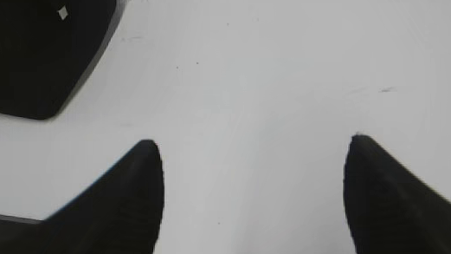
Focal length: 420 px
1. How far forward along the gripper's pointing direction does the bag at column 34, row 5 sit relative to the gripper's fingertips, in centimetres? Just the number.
24.6
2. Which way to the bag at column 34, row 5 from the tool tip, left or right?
left
